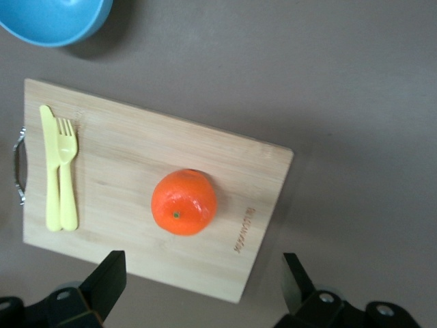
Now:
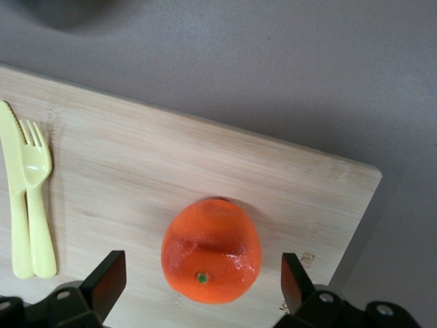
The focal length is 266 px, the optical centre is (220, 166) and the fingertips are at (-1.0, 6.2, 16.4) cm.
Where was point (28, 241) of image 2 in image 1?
[58, 204]
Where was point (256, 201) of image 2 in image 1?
[214, 172]
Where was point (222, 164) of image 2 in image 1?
[191, 147]
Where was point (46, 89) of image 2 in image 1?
[75, 97]
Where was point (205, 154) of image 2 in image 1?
[180, 141]
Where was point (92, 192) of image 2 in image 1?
[104, 167]
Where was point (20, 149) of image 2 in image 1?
[56, 137]
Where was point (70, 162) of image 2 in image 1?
[90, 146]
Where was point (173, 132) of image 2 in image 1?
[159, 126]
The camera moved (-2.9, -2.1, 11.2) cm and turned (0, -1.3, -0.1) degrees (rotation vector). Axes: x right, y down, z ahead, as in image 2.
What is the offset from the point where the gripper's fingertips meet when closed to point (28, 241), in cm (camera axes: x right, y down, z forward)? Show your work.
In image 1: (58, 204)
Lens distortion: small
With the camera's turn undone = (58, 204) rotated by (0, 1.3, 0.1) degrees = (66, 203)
Disparity in x = 66 - 28 = 38 px
Pixels from centre = 66 - 220 = -154 px
Depth = (focal length × move right - pixels from centre × move ahead) / disparity = (266 × (-2.9) - (-154) × 11.2) / 38 = (-771.4 - (-1724.8)) / 38 = 953.4 / 38 = 25.1 cm
Right of the camera ≈ -18.4 cm
Down from the camera ≈ 7.1 cm
Offset = (right, down, depth) - fingertips = (-18.4, 7.1, 25.1) - (-1.0, 6.2, 16.4) = (-17.4, 0.9, 8.7) cm
Would closing now pinch that exact spot? no
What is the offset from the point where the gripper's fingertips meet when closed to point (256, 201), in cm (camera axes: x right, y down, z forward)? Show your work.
In image 1: (214, 172)
Lens distortion: small
With the camera's turn undone = (214, 172) rotated by (0, 1.3, 0.1) degrees = (220, 172)
Disparity in x = 220 - 256 = -36 px
Pixels from centre = 220 - 220 = 0 px
Depth = (focal length × move right - pixels from centre × move ahead) / disparity = (266 × (-2.9) - 0 × 11.2) / (-36) = (-771.4 - 0) / (-36) = -771.4 / (-36) = 21.4 cm
Right of the camera = (x - centre x) × depth / focal length = (256 - 220) × 21.4 / 266 = 2.9 cm
Down from the camera = (y - centre y) × depth / focal length = (201 - 166) × 21.4 / 266 = 2.8 cm
Offset = (right, down, depth) - fingertips = (2.9, 2.8, 21.4) - (-1.0, 6.2, 16.4) = (3.9, -3.4, 5.0) cm
Would closing now pinch that exact spot? no
